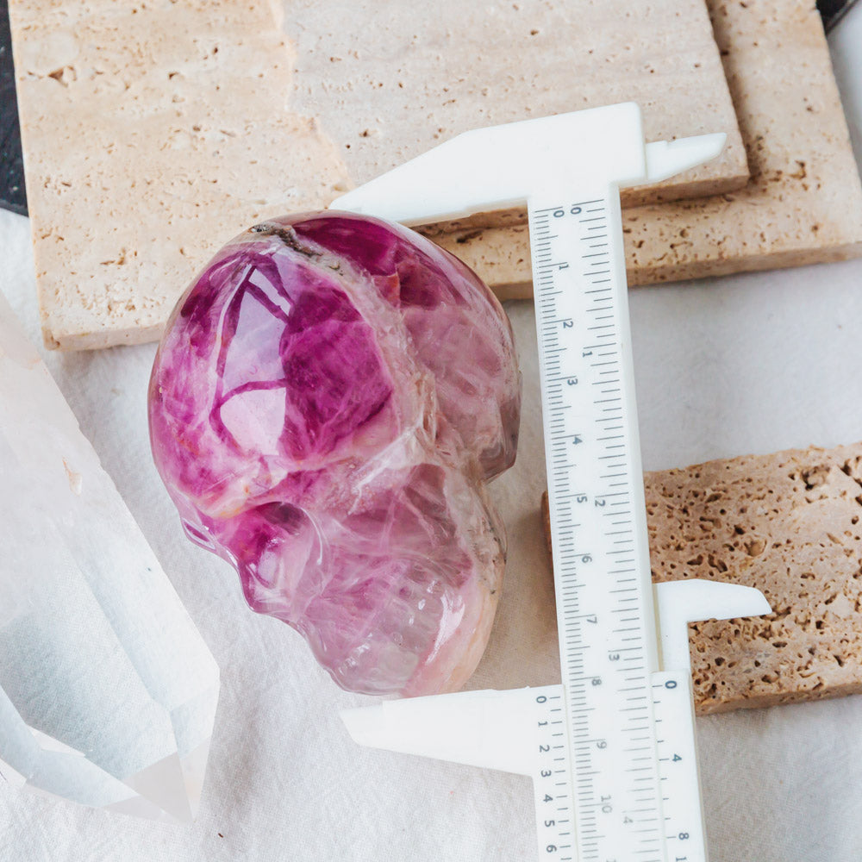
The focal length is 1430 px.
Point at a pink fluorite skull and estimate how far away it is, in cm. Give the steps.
Position in the image: (346, 440)
Endpoints: (284, 219), (415, 691)
Span in pixels = √((415 - 284)² + (691 - 219)²) = 490 px
True span ≈ 8.2 cm
Depth = focal length · true span / span in pixels = 1430 · 8.2 / 490 = 23.9 cm
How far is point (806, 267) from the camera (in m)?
0.302
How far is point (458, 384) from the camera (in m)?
0.241
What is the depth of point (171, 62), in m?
0.301
